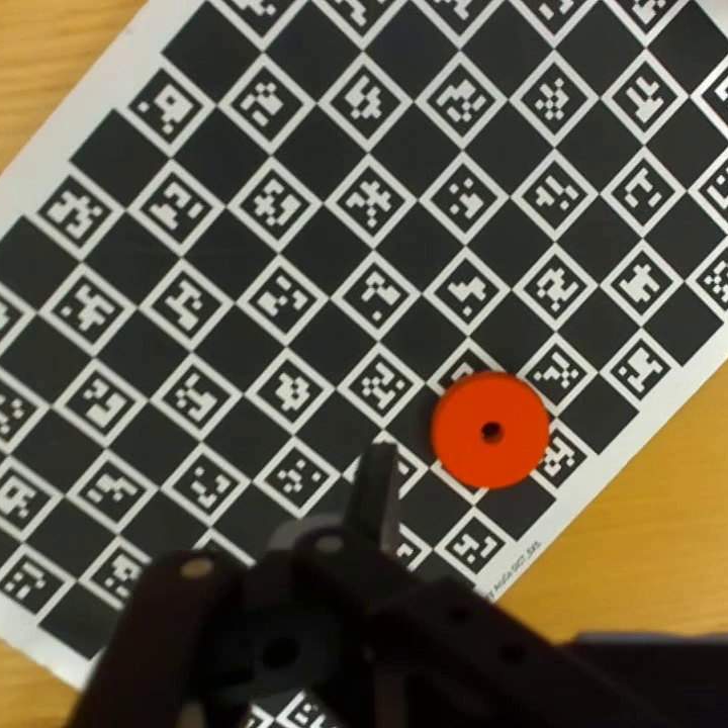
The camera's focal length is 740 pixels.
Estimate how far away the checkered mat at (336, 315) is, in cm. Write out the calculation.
Real size ≈ 19.9 cm
Edge pixels: (86, 76), (561, 530)
Size in pixels = √((561 - 86)² + (530 - 76)²) = 657 px
Depth = focal length × real size / size in pixels = 740 × 19.9 / 657 = 22.4 cm
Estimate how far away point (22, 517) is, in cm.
22.9
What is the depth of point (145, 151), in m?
0.213
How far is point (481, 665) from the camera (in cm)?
8.2
